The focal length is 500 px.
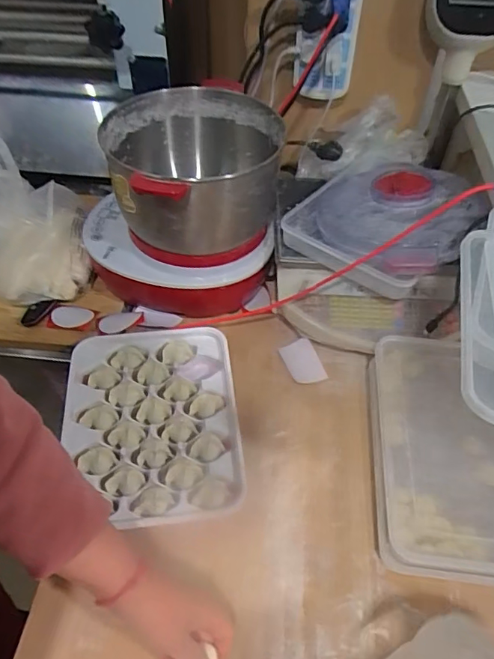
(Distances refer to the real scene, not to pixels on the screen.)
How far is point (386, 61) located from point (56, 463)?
0.865 meters

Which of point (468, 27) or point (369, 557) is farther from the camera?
point (468, 27)

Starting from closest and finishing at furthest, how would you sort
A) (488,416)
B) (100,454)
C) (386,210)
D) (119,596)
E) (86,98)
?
(488,416) < (119,596) < (100,454) < (386,210) < (86,98)

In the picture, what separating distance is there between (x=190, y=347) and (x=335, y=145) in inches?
16.82

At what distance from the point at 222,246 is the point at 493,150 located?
446 millimetres

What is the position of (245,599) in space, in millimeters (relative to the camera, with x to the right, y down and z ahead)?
(-1, 294, 540)

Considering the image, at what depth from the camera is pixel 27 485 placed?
409mm

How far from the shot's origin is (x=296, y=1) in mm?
721

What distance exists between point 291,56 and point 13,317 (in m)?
0.608

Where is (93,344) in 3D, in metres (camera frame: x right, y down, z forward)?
(-0.224, 0.021, 0.724)

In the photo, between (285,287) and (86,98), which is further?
(86,98)

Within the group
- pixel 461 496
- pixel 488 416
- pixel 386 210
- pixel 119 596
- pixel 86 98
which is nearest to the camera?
pixel 488 416

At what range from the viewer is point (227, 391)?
0.682m

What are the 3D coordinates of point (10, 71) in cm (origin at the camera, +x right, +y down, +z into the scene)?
(-43.2, -47.1, 90.6)

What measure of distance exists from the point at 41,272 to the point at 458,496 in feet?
2.167

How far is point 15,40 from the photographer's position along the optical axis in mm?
813

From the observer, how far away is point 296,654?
50.7 centimetres

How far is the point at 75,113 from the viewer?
0.986 meters

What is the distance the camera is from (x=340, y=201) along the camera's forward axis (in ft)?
2.511

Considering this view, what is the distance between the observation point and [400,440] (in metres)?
0.604

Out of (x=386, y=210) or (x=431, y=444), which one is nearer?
(x=431, y=444)

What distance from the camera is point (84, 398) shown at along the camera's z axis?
67.2 centimetres

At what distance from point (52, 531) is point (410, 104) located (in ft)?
2.947
